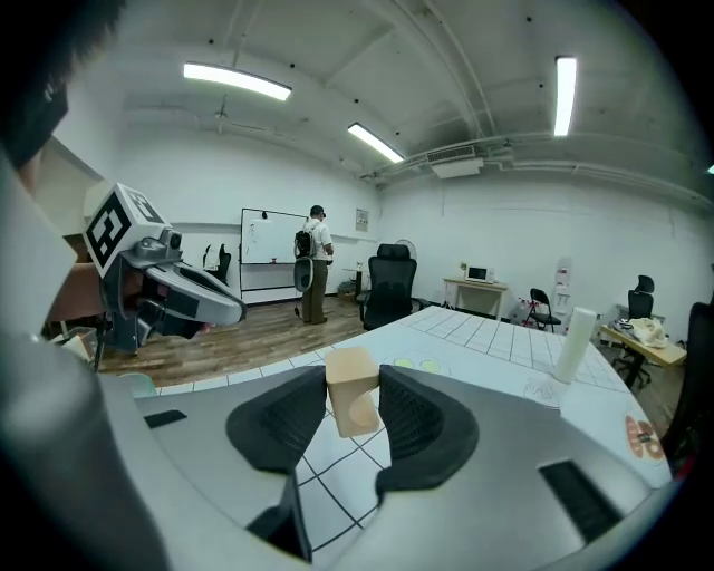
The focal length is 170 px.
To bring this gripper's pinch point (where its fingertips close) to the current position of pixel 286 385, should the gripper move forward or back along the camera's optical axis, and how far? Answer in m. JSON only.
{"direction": "back", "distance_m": 0.034}

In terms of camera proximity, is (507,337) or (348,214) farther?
(348,214)

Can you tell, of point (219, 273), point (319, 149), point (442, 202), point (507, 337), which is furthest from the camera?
point (442, 202)

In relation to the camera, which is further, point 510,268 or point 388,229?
point 388,229

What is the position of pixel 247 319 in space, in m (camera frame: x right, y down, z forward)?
(-1.659, 0.577, 2.353)

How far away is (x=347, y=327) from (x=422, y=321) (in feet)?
6.154

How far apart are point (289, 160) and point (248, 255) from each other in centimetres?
206.7

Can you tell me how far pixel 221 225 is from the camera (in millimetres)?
2287

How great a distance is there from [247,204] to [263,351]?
2.432m

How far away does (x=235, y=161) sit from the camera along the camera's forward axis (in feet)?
7.153

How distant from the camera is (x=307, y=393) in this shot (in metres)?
0.082

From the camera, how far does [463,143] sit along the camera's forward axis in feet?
6.621

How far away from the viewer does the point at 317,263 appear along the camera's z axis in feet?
7.311

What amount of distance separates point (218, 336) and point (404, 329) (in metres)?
2.274

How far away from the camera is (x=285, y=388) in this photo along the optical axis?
0.229ft

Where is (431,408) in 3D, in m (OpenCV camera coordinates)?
(0.034, 0.055, 0.060)

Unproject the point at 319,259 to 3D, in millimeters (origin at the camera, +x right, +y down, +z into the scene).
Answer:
(-456, -314, 2236)

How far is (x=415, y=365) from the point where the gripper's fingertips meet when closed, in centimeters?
32.8

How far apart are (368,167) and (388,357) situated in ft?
14.740

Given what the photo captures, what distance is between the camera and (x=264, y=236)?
265.9cm

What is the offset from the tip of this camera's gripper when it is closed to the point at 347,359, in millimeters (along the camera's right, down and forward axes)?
(3, -1, 1)

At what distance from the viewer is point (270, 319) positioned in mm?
2455

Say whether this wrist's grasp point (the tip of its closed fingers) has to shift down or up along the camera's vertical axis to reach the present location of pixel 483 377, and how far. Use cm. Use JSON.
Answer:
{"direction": "down", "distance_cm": 16.0}

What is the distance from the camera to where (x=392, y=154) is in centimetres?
249.5

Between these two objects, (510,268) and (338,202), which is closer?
(510,268)

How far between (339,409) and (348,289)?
13.186 ft

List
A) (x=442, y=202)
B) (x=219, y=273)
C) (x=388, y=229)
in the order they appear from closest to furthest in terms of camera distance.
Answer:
(x=219, y=273) → (x=442, y=202) → (x=388, y=229)
